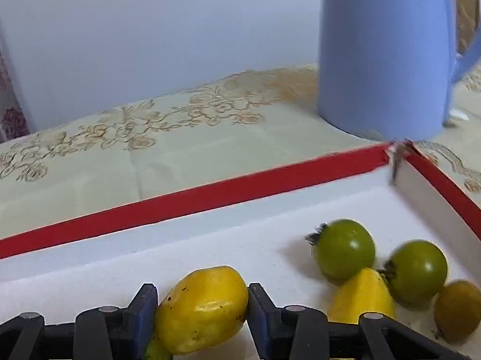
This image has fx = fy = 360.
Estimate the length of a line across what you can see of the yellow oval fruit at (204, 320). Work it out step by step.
True size ≈ 3.1 cm
Endpoints: (189, 274), (213, 346)
Apparent size = √((213 - 189)² + (346 - 274)²) = 76 px
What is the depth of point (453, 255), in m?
0.189
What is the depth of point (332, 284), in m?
0.191
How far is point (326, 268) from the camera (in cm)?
18.6
